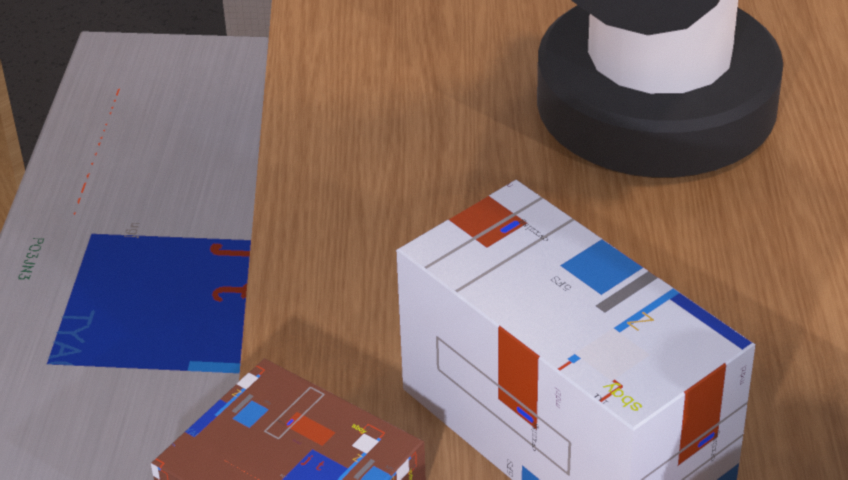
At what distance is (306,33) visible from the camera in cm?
97.2

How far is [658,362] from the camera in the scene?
26.25 inches

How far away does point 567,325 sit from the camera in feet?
2.24

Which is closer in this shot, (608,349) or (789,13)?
(608,349)

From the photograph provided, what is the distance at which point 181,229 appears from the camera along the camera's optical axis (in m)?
0.85

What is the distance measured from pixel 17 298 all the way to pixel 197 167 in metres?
0.12

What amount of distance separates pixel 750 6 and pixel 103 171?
360mm

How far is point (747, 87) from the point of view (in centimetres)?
86.8

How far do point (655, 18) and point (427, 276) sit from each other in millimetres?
190

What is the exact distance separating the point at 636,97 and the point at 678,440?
0.790ft

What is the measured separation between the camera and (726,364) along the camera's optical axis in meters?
0.67

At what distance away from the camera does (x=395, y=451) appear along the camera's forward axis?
27.92 inches

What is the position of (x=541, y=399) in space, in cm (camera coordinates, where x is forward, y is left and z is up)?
(68.3, -4.5, -6.0)

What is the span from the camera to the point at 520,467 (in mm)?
721

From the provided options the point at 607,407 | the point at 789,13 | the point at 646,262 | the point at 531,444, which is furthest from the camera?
the point at 789,13

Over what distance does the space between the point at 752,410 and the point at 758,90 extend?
0.18 metres

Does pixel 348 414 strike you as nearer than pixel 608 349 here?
No

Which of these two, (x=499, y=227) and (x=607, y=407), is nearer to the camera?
(x=607, y=407)

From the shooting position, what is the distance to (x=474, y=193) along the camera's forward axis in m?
0.87

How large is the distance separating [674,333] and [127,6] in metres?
1.89

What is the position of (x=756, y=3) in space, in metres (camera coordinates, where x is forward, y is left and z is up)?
(0.983, -0.181, 0.129)

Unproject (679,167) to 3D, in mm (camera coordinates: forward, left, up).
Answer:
(864, -122, 35)

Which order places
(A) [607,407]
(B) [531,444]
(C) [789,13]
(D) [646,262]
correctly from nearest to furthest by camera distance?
(A) [607,407] → (B) [531,444] → (D) [646,262] → (C) [789,13]
